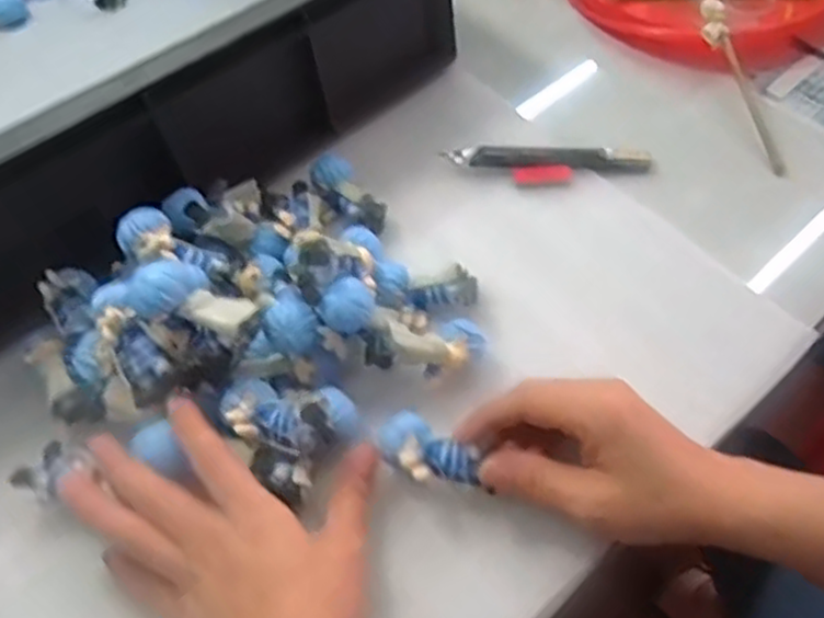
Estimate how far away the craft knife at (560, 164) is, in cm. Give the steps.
Opposite edges: (445, 158), (654, 163)
Real size parallel to the image plane ~ 14.0 cm
Apparent size = sqrt((654 - 445)**2 + (163 - 158)**2) = 209 px
Focal length ~ 780 px
Depth = focal length * real size / apparent size = 780 * 14.0 / 209 = 52.2 cm
